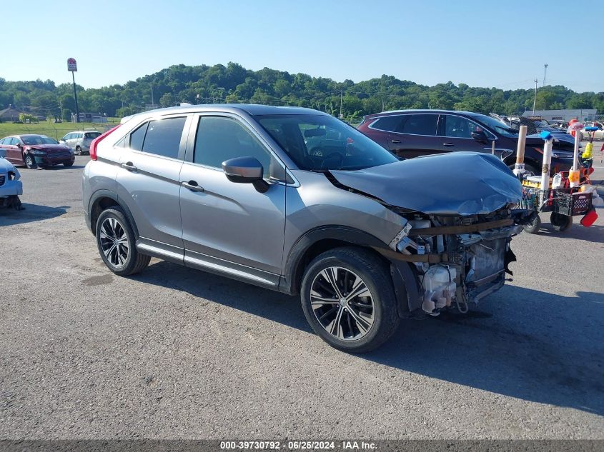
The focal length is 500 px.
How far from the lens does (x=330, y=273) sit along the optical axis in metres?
3.92

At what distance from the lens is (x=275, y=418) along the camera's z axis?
10.3 ft

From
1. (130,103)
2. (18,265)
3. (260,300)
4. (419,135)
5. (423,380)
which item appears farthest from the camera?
(130,103)

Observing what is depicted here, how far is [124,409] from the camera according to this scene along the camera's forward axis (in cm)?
323

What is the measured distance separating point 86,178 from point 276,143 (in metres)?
2.82

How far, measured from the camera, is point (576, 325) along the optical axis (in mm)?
4465

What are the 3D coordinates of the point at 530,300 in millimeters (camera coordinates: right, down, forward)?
(2307, 752, 5070)

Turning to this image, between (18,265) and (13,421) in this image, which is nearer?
(13,421)

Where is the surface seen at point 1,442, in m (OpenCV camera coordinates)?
(-1.74, 1.26, 2.91)

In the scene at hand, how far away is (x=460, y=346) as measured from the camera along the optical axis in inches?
161

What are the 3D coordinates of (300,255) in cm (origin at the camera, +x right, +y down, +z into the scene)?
(-1, 24, 406)

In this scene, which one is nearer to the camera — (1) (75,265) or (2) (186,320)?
(2) (186,320)

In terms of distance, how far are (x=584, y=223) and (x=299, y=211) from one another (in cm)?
577

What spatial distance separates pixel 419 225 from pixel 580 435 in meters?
1.64

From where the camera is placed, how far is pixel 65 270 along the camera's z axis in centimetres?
617

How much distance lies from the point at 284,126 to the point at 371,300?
6.28 feet

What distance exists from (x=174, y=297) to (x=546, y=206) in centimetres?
564

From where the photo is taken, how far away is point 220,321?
4.62 metres

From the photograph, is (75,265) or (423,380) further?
(75,265)

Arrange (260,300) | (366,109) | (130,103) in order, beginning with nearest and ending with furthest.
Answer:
(260,300) → (366,109) → (130,103)

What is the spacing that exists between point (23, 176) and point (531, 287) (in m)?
18.0

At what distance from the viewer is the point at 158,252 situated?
5207mm

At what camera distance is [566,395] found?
337cm
